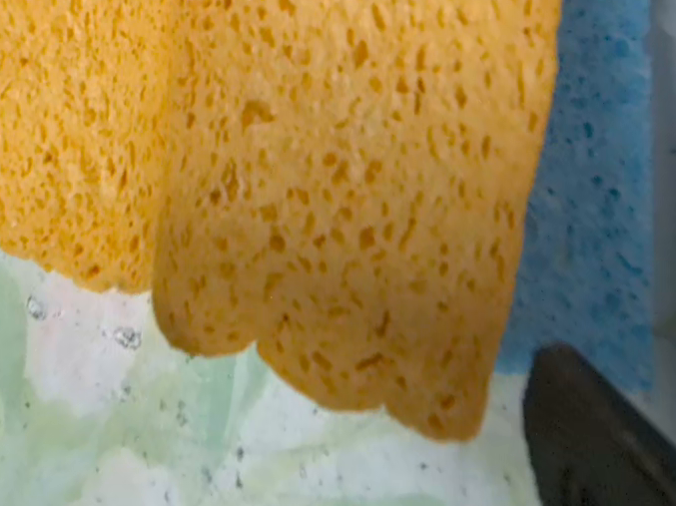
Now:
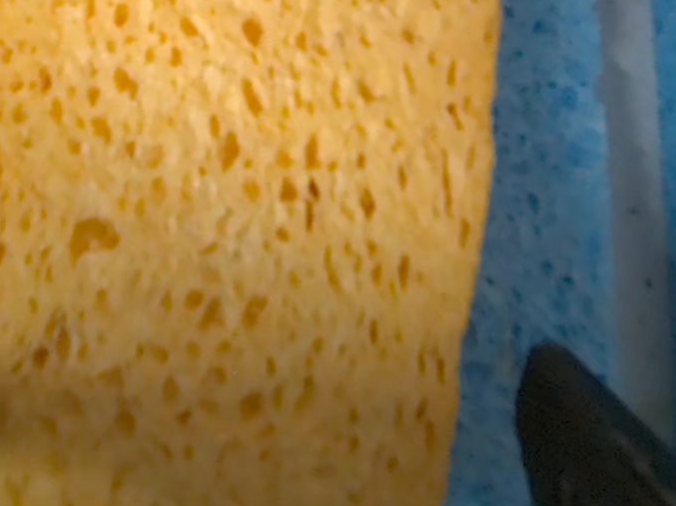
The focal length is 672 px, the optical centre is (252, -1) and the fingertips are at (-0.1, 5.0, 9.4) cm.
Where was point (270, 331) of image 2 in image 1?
[384, 185]
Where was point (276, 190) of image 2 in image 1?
[393, 84]
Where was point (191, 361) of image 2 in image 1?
[326, 203]
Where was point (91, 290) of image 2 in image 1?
[255, 150]
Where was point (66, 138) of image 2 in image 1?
[241, 41]
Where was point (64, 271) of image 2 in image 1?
[236, 135]
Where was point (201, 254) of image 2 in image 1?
[336, 128]
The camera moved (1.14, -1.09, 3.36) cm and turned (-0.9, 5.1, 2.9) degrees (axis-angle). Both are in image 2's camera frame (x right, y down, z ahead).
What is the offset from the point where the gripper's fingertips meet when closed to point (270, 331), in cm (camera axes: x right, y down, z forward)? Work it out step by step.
Same point in image 1: (384, 185)
Lens distortion: small
With the camera's turn undone = (384, 185) rotated by (0.9, -5.1, -2.9) degrees = (331, 166)
Parallax in y = 166 - 331 = -165 px
Pixels from centre = 166 - (-1) = 167 px
Depth = (focal length * move down - pixels from centre * move ahead) / parallax = (672 * (-1.09) - 167 * 3.36) / (-165) = (-732.48 - 561.12) / (-165) = -1293.6 / (-165) = 7.8 cm
Right of the camera ≈ 0.2 cm
Down from the camera ≈ 3.6 cm
Offset = (right, down, depth) - fingertips = (0.2, 3.6, 7.8) - (-0.1, 5.0, 9.4) = (0.3, -1.4, -1.6) cm
Would closing now pinch that exact spot? no
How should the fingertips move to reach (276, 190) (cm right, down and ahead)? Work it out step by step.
Same point in image 1: (393, 84)
Lens distortion: small
With the camera's turn undone = (393, 84) rotated by (0.9, -5.1, -2.9) degrees = (335, 67)
Parallax in y = 67 - 190 = -123 px
Pixels from centre = 67 - (-1) = 68 px
Depth = (focal length * move down - pixels from centre * move ahead) / parallax = (672 * (-1.09) - 68 * 3.36) / (-123) = (-732.48 - 228.48) / (-123) = -960.96 / (-123) = 7.8 cm
Right of the camera = (x - centre x) * depth / focal length = (276 - 252) * 7.8 / 672 = 0.3 cm
Down from the camera = (y - centre y) * depth / focal length = (190 - (-1)) * 7.8 / 672 = 2.2 cm
Offset = (right, down, depth) - fingertips = (0.3, 2.2, 7.8) - (-0.1, 5.0, 9.4) = (0.4, -2.8, -1.6) cm
Would closing now pinch that exact spot? no
